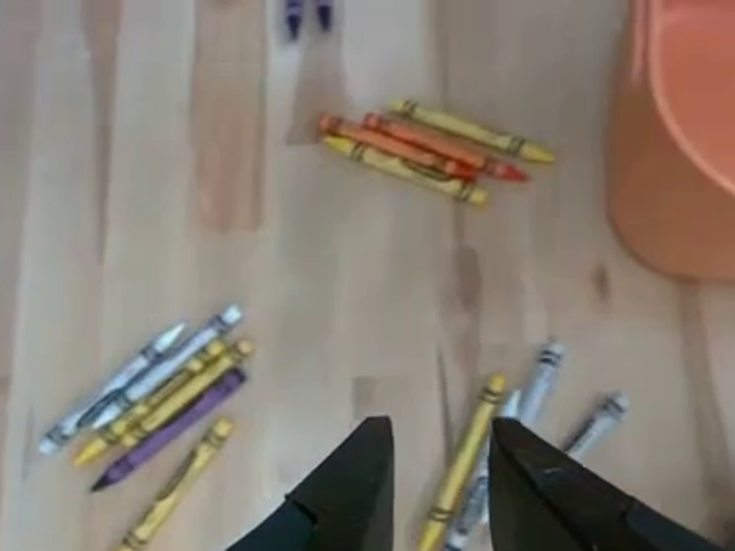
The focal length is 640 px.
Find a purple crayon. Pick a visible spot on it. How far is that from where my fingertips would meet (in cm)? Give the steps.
Where the fingertips would meet: at (455, 454), depth ~ 10.9 cm
Purple crayon: at (225, 388), depth ~ 31.4 cm
Forward = object depth - fingertip depth = 31.4 - 10.9 = 20.5 cm
Right of the fingertips ~ -9.4 cm
Down from the fingertips ~ 0.2 cm
Distance = sqrt(forward**2 + right**2 + down**2) = sqrt(20.5**2 + (-9.4)**2 + 0.2**2) = 22.6 cm
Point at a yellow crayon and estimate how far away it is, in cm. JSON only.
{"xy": [470, 444], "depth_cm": 30.0}
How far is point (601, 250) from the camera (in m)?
0.322
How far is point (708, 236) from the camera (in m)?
0.255
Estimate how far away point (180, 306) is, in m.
0.328
